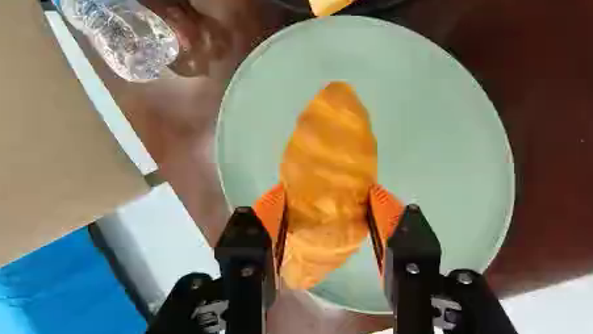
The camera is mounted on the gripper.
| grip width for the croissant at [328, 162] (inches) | 2.1 |
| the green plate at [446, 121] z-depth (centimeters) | 23.0 |
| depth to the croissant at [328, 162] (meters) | 0.168 |
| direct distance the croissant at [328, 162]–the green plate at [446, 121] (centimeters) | 10.9 |
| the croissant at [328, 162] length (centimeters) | 10.9 |
